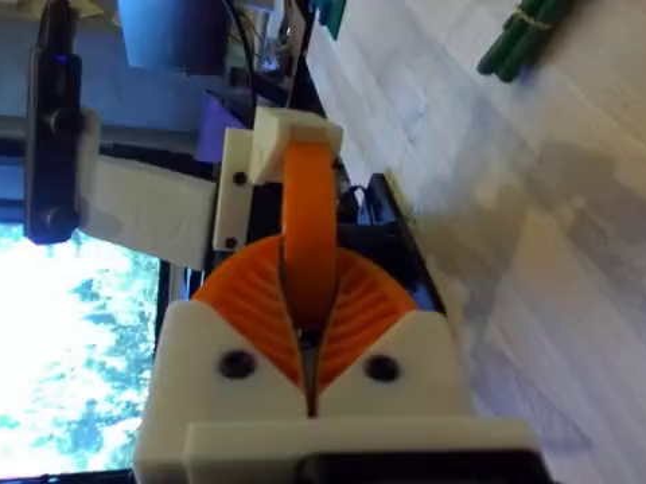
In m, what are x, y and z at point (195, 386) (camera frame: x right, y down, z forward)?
(-0.032, 0.036, 0.122)

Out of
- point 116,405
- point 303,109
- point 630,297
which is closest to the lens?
point 630,297

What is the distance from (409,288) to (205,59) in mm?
1744

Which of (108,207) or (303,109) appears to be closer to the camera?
(108,207)

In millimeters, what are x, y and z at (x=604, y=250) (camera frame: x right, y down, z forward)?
(148, 5, 264)

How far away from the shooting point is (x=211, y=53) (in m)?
1.894

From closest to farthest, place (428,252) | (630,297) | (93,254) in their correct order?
1. (630,297)
2. (428,252)
3. (93,254)

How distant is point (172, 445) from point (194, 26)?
1.878 m

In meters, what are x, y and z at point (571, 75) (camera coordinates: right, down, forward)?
(0.144, -0.097, 0.290)

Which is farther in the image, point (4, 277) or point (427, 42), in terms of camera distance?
point (4, 277)

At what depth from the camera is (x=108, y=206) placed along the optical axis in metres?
0.313

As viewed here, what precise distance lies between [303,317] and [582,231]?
0.613 feet

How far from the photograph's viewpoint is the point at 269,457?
0.320 ft

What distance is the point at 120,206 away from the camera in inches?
12.29

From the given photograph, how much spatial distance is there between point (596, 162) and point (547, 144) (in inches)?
1.62

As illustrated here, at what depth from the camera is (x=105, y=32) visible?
3.294 metres

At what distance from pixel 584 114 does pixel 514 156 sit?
0.060 m

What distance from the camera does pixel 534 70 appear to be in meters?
0.321

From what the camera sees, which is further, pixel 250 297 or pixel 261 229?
pixel 261 229

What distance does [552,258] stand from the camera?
300 mm

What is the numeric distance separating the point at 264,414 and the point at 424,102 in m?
0.400

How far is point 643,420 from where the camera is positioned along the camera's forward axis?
240 mm

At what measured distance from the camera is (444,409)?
122 millimetres
